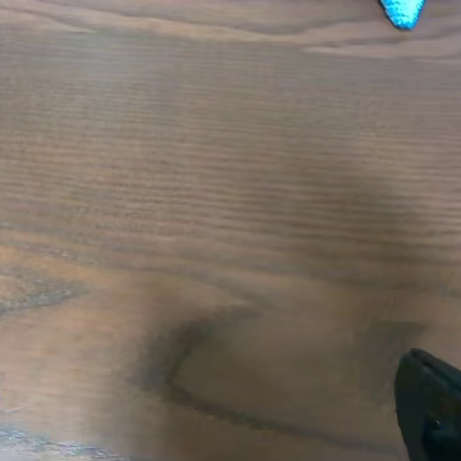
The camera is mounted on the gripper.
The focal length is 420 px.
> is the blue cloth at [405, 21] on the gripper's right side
yes
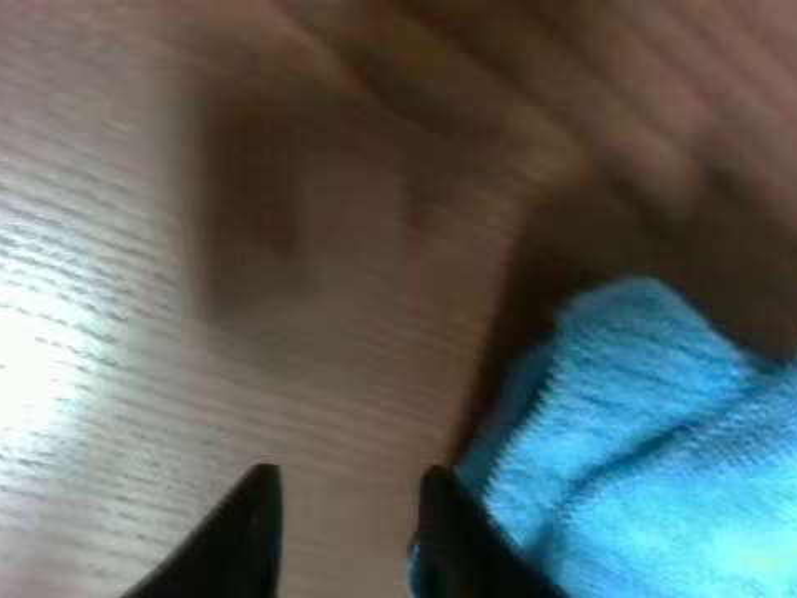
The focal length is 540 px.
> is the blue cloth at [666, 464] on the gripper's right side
yes
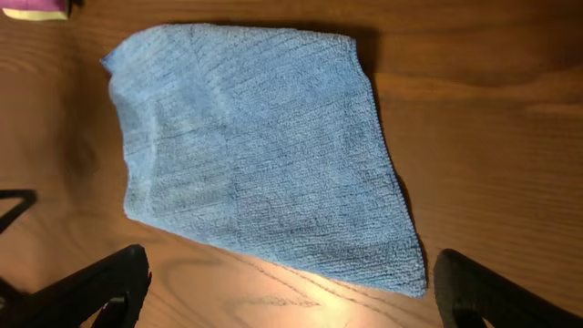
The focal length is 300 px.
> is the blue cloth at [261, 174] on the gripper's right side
no
